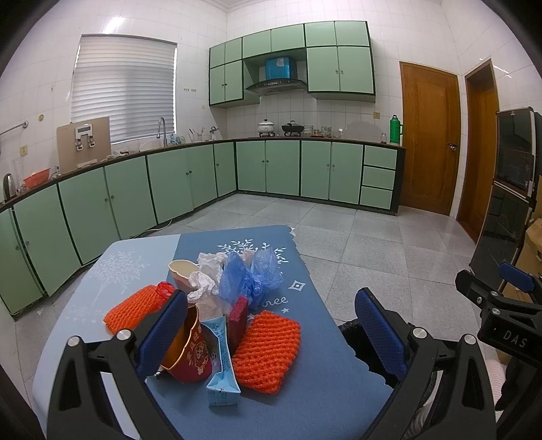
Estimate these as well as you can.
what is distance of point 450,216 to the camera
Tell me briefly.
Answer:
Point 450,216 is at a depth of 2070 millimetres.
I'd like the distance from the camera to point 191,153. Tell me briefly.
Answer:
From the lens, point 191,153 is about 1972 millimetres away.
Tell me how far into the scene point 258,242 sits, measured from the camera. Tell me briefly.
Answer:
From the lens, point 258,242 is about 541 millimetres away.
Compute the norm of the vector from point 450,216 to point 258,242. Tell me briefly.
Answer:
Point 450,216 and point 258,242 are 2936 millimetres apart.
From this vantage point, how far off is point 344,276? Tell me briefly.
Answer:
From where the picture was taken, point 344,276 is about 1173 millimetres away.
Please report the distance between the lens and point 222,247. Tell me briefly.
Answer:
Looking through the camera, point 222,247 is about 519 millimetres away.
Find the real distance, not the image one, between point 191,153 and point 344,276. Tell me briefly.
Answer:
The estimated distance from point 344,276 to point 191,153 is 1857 millimetres.
